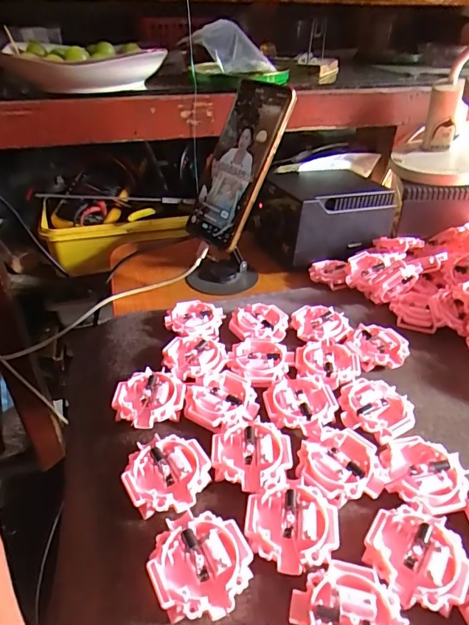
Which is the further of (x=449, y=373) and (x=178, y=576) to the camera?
(x=449, y=373)

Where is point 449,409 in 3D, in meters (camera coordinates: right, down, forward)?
(0.170, 0.076, 0.346)

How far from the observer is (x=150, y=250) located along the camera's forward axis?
536mm

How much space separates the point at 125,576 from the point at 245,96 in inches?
16.88

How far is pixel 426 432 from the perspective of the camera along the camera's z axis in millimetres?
324

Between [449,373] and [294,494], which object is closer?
[294,494]

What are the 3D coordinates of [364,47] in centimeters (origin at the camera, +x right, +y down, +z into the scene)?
(24.4, -49.7, 82.2)

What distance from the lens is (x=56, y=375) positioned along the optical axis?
2.607 feet

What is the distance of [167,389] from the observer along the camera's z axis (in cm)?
33.5

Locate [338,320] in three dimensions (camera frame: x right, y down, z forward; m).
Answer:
(0.100, 0.007, 0.419)

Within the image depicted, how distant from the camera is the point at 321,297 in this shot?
47.6 cm

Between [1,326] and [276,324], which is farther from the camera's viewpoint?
[1,326]

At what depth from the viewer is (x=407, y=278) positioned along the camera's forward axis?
0.440 m

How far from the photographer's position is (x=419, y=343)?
412 millimetres

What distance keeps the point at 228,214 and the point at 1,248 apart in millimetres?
355

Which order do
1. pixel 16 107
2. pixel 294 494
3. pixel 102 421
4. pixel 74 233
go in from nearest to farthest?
1. pixel 294 494
2. pixel 102 421
3. pixel 16 107
4. pixel 74 233

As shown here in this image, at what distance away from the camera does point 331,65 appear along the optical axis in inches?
26.22

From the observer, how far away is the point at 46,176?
0.737 metres

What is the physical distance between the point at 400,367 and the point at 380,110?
40.8 cm

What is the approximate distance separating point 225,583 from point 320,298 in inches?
12.15

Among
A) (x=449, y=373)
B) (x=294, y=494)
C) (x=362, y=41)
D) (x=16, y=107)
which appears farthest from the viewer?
(x=362, y=41)

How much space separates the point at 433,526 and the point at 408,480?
30 mm

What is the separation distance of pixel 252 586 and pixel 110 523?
3.82 inches
